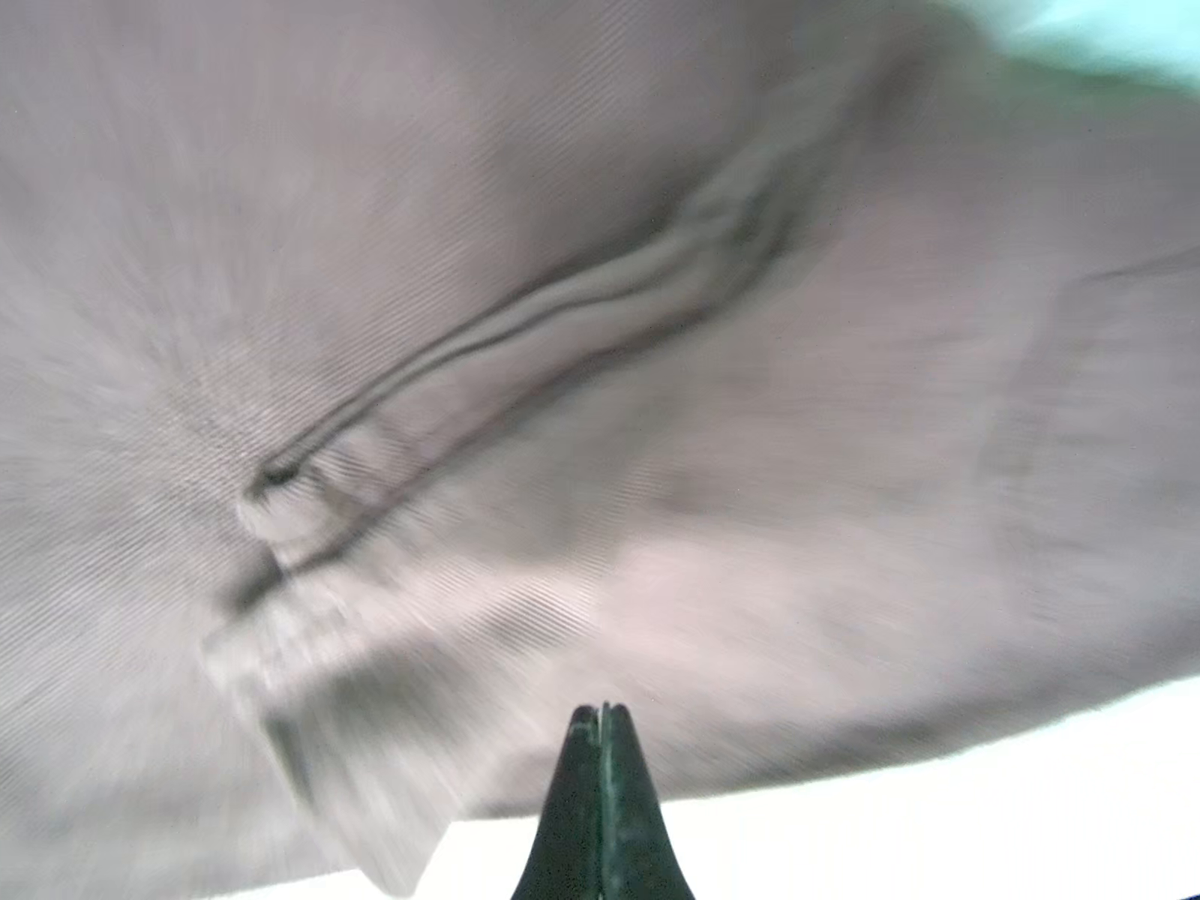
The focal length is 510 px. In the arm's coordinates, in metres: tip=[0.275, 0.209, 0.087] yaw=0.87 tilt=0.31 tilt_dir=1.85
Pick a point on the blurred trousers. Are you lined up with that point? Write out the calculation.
Blurred trousers: pixel (559, 233)
Where the gripper would land: (554, 570)
Error right in the image ≈ 0.002 m
Error up in the image ≈ 0.092 m
Image right, in the arm's axes = (cos(yaw), sin(yaw)) = (cos(0.87), sin(0.87)) = (0.645, 0.764)
Image up, in the arm's axes = (-sin(yaw), cos(yaw)) = (-0.764, 0.645)
Move = error right · image right + error up · image up = 0.002 · (0.645, 0.764) + 0.092 · (-0.764, 0.645) = (-0.069, 0.061) m
Goal = tip + move = (0.275, 0.209) + (-0.069, 0.061) = (0.206, 0.270) m
Length of the move = √((-0.069)² + 0.061²) = 0.092 m
Lined up (within 0.02 m)? 0.092 ≥ 0.02, so no
